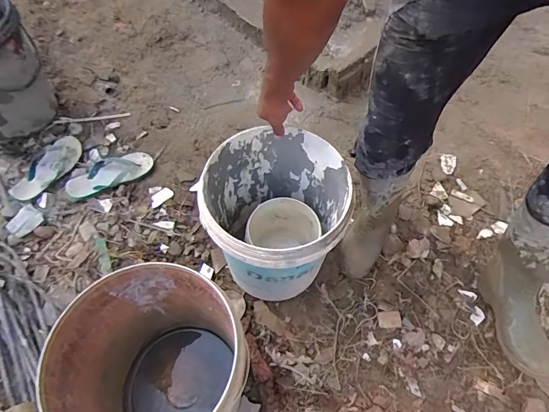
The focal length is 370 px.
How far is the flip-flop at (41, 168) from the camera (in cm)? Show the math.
Edges: (10, 195), (80, 141)
True size: about 27.6 cm
Apparent size = sqrt((80 - 10)^2 + (195 - 141)^2) = 88 px
Depth = focal length * true size / apparent size = 370 * 27.6 / 88 = 116.0 cm
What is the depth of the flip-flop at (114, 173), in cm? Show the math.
Edges: (64, 190), (153, 158)
True size: about 29.7 cm
Apparent size = sqrt((153 - 64)^2 + (190 - 158)^2) = 95 px
Depth = focal length * true size / apparent size = 370 * 29.7 / 95 = 115.7 cm
